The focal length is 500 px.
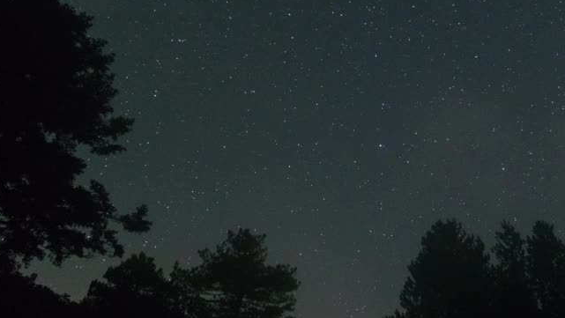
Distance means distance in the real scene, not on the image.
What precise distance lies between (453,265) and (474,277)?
3.57 ft

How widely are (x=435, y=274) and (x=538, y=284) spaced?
4196 millimetres

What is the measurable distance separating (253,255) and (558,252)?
13392 millimetres

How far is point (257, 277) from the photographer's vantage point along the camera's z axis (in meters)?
23.0

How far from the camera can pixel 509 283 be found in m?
17.8

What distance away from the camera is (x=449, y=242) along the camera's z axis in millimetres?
20351

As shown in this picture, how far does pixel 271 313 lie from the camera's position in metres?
22.5

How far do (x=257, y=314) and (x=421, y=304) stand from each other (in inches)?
285

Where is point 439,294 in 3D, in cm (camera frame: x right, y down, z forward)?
(624, 541, 1909)

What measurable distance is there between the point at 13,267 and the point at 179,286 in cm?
922

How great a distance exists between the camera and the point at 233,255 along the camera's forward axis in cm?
2347

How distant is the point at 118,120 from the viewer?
16.7m

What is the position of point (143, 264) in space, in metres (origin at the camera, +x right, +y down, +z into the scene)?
(-4.68, 3.69, 18.92)

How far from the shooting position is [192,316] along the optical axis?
21.9 m

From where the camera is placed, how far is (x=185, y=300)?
22.4 meters

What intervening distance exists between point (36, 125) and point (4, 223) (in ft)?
8.67

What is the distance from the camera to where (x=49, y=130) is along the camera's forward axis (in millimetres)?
15780

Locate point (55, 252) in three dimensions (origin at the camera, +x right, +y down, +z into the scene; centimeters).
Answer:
(-594, 251, 1510)
